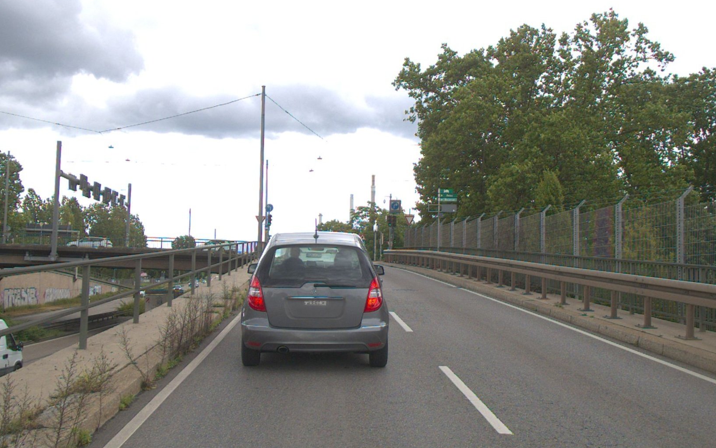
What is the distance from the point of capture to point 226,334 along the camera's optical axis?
10920 millimetres

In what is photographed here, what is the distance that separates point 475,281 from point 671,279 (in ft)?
39.9

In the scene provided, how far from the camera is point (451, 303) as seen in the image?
16625 millimetres

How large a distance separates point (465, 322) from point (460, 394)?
19.4 ft

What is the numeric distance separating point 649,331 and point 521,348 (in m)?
2.38

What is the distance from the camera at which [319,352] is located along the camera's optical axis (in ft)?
25.5

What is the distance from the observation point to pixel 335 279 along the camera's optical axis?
8251 millimetres

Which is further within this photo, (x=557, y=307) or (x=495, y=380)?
(x=557, y=307)

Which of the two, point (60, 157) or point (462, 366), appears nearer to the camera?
point (462, 366)

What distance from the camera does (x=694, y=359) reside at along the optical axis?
9.17 metres

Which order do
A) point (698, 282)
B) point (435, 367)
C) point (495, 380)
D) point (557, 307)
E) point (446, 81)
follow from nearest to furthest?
point (495, 380) → point (435, 367) → point (698, 282) → point (557, 307) → point (446, 81)

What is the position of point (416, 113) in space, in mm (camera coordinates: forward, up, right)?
(44048, 6521, 3604)

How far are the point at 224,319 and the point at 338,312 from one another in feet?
16.5

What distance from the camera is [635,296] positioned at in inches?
542

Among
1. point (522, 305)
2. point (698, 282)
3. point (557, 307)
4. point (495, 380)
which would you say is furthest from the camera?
point (522, 305)

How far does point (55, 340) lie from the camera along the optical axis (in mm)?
49222

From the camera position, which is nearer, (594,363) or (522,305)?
(594,363)

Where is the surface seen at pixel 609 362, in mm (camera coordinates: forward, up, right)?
(9120, -1685, 3214)

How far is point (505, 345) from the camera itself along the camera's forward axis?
10.3 meters

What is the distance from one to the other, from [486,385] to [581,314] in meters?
6.35

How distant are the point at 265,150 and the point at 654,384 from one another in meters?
45.1

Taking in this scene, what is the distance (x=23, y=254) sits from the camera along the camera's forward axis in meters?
55.2

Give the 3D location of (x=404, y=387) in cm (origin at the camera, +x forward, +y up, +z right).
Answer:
(746, -164, 49)
